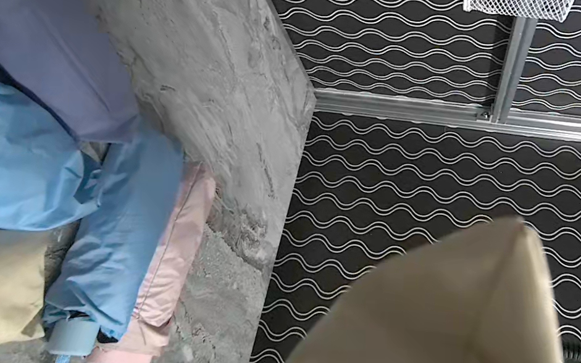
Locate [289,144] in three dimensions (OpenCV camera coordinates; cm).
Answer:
(0.6, -6.8, 80.2)

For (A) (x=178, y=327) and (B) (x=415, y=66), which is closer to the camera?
(A) (x=178, y=327)

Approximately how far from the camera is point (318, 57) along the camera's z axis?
813 millimetres

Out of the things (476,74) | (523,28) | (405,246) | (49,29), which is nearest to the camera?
(49,29)

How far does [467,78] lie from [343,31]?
25.1cm

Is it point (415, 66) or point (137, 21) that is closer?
point (137, 21)

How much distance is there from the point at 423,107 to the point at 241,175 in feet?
1.411

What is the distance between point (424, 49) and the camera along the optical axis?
2.287ft

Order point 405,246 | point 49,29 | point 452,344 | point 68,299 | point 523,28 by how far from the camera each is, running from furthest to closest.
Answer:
point 405,246, point 523,28, point 68,299, point 49,29, point 452,344

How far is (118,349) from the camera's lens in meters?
0.428

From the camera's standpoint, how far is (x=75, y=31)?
30.9 cm

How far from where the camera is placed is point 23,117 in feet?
0.990

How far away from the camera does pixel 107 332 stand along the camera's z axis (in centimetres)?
39.7

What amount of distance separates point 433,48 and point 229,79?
13.91 inches

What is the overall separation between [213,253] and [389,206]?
1.207ft

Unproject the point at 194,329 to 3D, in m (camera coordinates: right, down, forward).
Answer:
(-0.115, 0.179, 0.610)

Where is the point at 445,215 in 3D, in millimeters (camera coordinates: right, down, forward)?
(309, 63, 786)

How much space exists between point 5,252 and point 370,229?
615mm

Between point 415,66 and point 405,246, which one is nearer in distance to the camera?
point 415,66

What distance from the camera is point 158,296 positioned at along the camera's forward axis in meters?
0.447

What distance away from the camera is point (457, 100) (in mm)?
811

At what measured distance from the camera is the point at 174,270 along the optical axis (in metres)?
0.457

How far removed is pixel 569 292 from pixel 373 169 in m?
0.436
